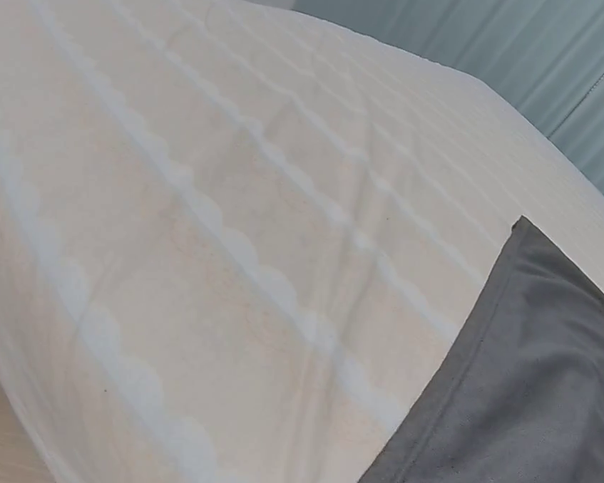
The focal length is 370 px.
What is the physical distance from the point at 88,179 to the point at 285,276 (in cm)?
11.7

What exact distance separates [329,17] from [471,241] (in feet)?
7.06

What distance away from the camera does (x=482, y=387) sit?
7.08 inches

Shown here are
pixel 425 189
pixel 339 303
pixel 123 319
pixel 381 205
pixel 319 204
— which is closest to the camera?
pixel 123 319

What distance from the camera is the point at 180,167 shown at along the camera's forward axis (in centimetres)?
22.1

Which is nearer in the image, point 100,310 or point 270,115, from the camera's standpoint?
point 100,310

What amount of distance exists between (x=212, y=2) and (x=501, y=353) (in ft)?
1.78

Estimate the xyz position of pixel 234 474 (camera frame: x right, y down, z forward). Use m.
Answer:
(-0.029, 0.083, 0.121)

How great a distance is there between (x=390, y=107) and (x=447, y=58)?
1474mm

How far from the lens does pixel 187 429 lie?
0.13 metres

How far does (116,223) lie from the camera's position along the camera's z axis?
18.0 centimetres

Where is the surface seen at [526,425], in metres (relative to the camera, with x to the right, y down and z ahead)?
(0.126, 0.103, 0.167)

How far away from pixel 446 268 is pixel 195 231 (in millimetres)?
173

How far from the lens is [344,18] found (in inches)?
77.45

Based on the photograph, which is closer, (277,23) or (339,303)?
(339,303)

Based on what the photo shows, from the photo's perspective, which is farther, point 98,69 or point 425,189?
point 425,189

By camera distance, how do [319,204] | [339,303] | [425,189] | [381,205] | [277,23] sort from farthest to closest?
[277,23] → [425,189] → [381,205] → [319,204] → [339,303]

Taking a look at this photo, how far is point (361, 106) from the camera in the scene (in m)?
0.41

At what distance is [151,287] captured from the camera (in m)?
0.16

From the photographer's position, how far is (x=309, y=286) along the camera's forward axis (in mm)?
194

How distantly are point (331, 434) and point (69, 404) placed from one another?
0.12 m

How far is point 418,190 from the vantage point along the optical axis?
0.32 metres

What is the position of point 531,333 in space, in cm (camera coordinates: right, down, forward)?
(16.8, 6.4, 23.2)
